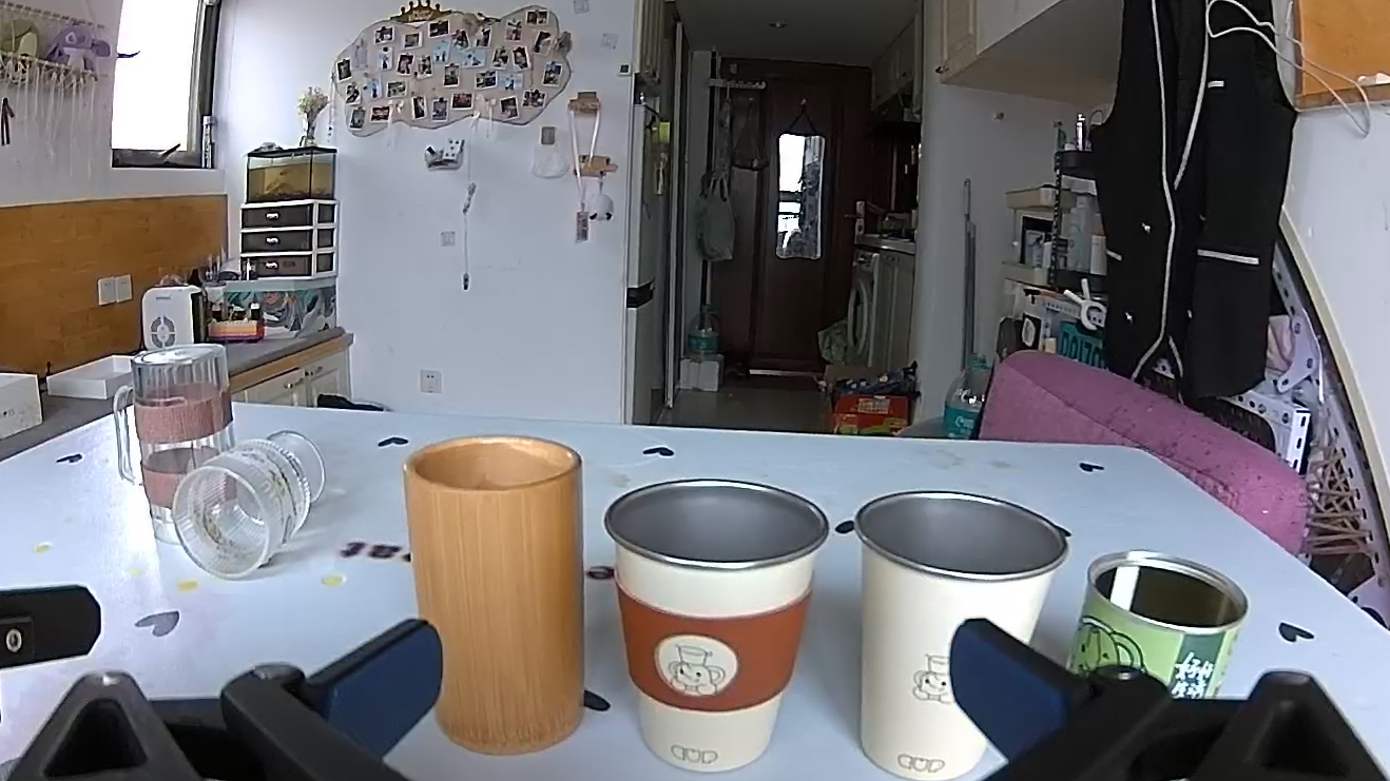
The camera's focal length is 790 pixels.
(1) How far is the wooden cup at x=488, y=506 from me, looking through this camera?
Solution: 26 centimetres
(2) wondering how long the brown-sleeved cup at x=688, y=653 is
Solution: 11 centimetres
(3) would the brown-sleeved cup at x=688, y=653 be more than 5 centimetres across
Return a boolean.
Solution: true
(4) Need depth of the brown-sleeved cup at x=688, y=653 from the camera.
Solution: 27 centimetres
